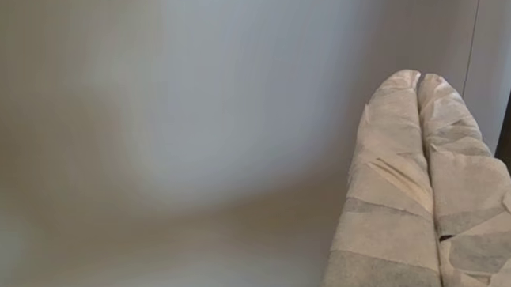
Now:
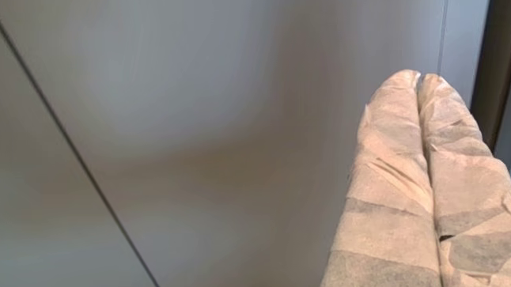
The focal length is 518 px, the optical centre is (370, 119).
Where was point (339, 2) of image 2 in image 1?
[335, 100]
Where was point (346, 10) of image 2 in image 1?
[344, 108]
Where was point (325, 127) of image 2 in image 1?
[319, 230]
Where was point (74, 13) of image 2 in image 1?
out of view
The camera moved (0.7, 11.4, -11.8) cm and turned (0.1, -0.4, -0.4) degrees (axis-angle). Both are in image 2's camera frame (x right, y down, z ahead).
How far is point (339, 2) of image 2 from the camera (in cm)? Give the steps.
Same point in image 1: (335, 100)
Lens distortion: small
Without the rotation = (335, 100) rotated by (-0.1, 0.4, 0.4) degrees = (339, 101)
Parallax in y = 101 - 2 = 99 px
Pixels from centre = 101 - 119 = -18 px
Depth = (focal length · move down - pixels from centre · move ahead) / parallax = (518 · 11.4 - (-18) · (-11.8)) / 99 = (5905.2 - 212.4) / 99 = 5692.8 / 99 = 57.5 cm
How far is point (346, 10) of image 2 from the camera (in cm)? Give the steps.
Same point in image 1: (344, 108)
Lens distortion: small
Without the rotation = (344, 108) rotated by (-0.1, 0.4, 0.4) degrees = (348, 109)
Parallax in y = 109 - 10 = 99 px
Pixels from centre = 109 - 119 = -10 px
Depth = (focal length · move down - pixels from centre · move ahead) / parallax = (518 · 11.4 - (-10) · (-11.8)) / 99 = (5905.2 - 118) / 99 = 5787.2 / 99 = 58.5 cm
